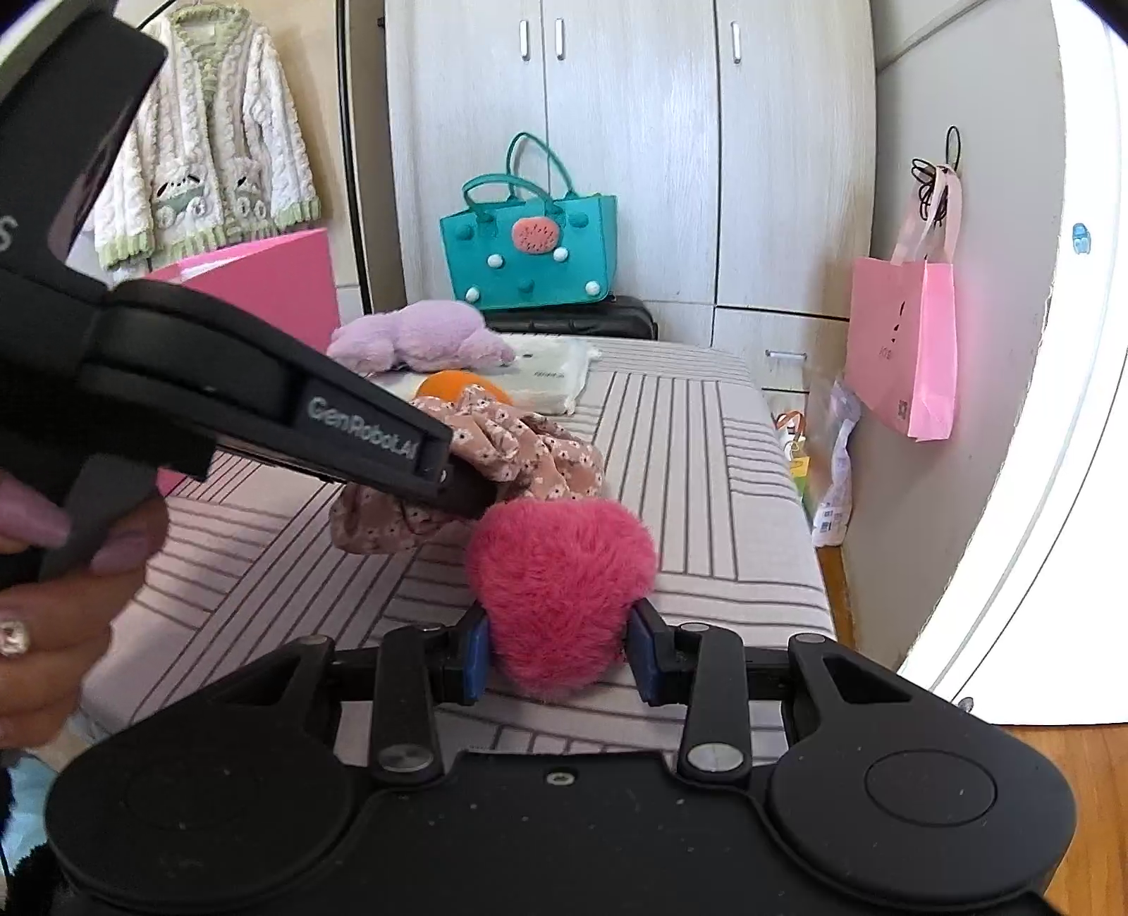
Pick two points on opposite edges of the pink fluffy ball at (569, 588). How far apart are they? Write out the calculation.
Actual size ≈ 4.9 cm
Endpoints: (539, 501), (600, 674)
Size in pixels = √((600 - 539)² + (674 - 501)²) = 183 px
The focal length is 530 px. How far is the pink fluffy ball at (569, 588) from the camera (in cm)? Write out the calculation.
Depth = focal length · actual size / size in pixels = 530 · 4.9 / 183 = 14.2 cm
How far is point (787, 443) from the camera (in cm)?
107.5
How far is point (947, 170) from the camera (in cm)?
50.9
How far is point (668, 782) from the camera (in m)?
0.052
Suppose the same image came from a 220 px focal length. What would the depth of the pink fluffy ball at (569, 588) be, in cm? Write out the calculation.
Depth = focal length · actual size / size in pixels = 220 · 4.9 / 183 = 5.9 cm
